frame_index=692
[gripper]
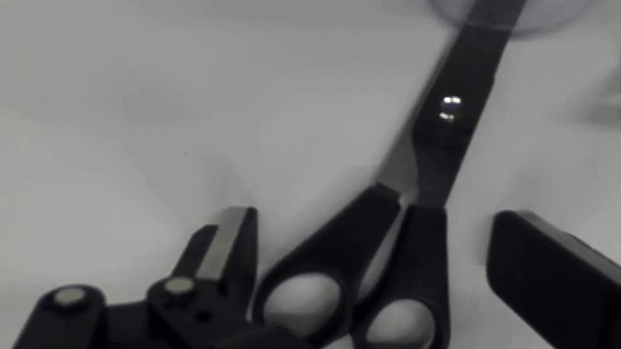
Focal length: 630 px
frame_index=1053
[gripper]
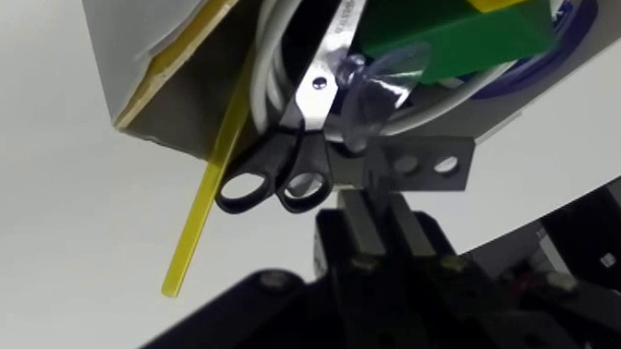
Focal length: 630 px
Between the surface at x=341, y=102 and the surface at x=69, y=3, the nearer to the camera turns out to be the surface at x=341, y=102.
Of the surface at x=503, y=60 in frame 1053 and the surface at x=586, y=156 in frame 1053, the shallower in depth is the surface at x=503, y=60 in frame 1053.
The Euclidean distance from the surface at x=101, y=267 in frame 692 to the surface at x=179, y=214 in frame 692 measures 26 millimetres.
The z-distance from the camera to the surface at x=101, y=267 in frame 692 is 159 millimetres.
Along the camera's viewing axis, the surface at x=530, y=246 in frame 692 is 146 millimetres out.
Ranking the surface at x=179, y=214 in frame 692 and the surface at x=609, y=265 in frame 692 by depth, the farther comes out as the surface at x=179, y=214 in frame 692.
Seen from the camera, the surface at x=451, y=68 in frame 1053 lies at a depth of 229 millimetres.
